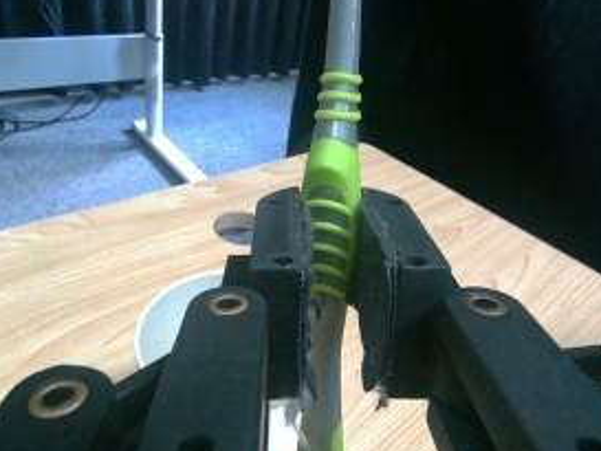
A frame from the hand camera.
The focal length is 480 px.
What is the depth value of the spot at (53,183)?
1.43 m
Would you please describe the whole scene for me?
A black two-fingered gripper is holding a grey and lime-green handle upright above a wood-grain tabletop, with a round, pale object partly hidden behind the gripper. Beyond the table there are a blue-grey carpet, a white metal frame and dark curtains.
Say the depth of the spot at (320,333).
0.10 m
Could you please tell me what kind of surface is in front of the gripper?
A light wood-grain tabletop.
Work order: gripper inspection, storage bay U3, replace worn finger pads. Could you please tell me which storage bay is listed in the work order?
The work order lists storage bay U3.
Please tell me the depth of the toothbrush located at (329,188) as seen from the camera.
0.10 m
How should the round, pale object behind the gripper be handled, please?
Gently, by its rim, without tipping it.
